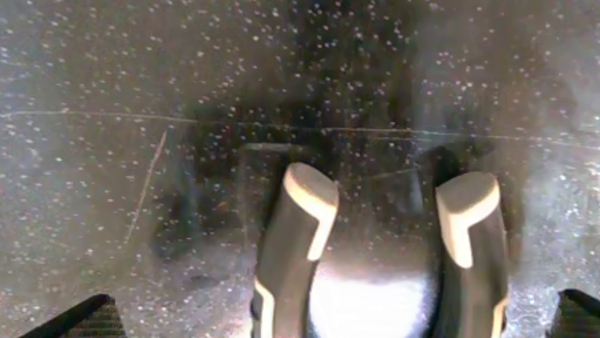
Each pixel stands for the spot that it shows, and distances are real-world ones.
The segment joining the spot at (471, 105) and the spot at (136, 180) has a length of 7.7 centimetres.
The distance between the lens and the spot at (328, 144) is 9.8 centimetres.
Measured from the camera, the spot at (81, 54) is 9.4 centimetres away.
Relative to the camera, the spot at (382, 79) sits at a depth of 9.3 centimetres.
